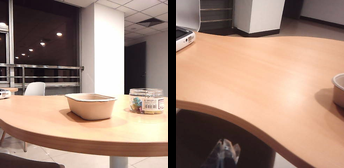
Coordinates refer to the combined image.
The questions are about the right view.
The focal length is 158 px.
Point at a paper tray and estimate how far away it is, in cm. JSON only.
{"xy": [339, 89], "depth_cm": 33.1}
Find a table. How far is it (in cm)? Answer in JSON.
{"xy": [254, 80], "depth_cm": 42.9}
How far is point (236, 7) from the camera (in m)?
3.41
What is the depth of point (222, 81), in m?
0.41
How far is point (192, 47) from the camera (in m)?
0.61
